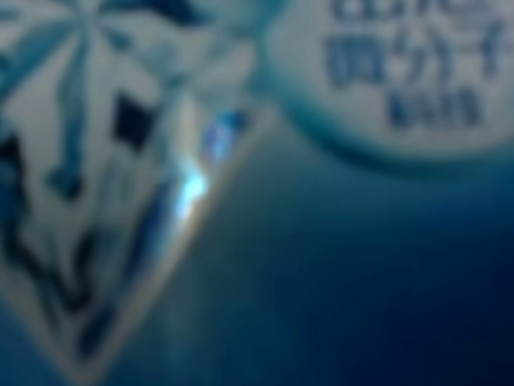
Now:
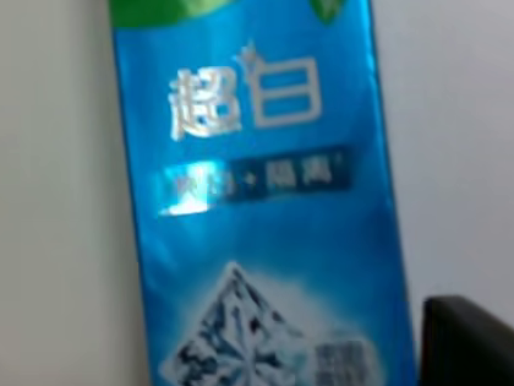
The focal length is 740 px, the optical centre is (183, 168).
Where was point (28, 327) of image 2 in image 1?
out of view
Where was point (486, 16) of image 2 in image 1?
out of view
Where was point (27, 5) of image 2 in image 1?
out of view
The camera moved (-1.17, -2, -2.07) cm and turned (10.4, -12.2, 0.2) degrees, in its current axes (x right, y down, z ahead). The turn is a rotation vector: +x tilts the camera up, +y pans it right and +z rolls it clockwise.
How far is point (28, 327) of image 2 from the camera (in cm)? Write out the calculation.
Match in image 1: out of view, so can't triangulate
Depth by eye ≈ 20.8 cm
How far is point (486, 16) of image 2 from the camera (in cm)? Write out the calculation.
Match in image 1: out of view, so can't triangulate
Depth by eye ≈ 18.9 cm
